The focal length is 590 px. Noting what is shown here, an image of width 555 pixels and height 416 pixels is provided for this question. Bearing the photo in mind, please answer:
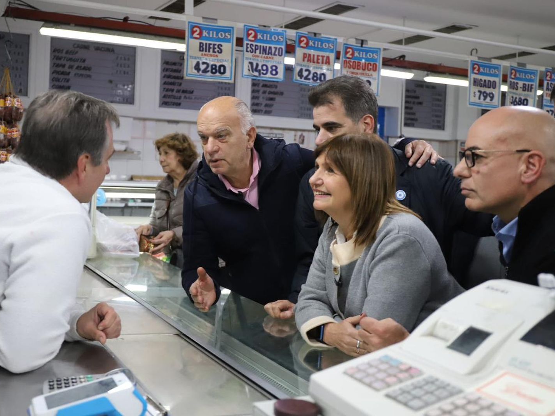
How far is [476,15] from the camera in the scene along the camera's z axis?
28.2ft

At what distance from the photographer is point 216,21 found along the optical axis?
23.0ft

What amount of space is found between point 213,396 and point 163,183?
3637 mm

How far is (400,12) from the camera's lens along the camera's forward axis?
27.8 ft

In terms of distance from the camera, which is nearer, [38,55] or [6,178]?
[6,178]

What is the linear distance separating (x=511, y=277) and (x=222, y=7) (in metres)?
7.34

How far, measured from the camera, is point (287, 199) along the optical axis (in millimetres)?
3096

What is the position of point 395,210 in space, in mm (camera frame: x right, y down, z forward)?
(401, 8, 1997)

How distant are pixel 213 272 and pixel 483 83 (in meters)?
7.35

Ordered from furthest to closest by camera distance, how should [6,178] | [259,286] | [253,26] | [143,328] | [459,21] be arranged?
[459,21], [253,26], [259,286], [143,328], [6,178]

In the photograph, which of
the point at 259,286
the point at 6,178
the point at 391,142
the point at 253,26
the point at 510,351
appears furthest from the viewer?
the point at 391,142

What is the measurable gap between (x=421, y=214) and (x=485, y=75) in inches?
290

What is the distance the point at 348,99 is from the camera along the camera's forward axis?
106 inches

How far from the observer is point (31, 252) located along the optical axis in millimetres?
1444

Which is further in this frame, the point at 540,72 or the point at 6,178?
the point at 540,72

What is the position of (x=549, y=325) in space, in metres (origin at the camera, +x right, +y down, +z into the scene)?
(0.43, 0.19, 0.93)

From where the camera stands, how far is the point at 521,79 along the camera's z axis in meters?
9.42

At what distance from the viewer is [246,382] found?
1570mm

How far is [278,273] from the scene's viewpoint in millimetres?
3106

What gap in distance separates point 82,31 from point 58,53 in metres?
1.76

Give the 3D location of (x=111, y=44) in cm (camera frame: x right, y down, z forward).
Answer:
(-256, -252, 905)

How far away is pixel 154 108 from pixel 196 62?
102 inches

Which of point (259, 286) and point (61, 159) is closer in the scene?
point (61, 159)
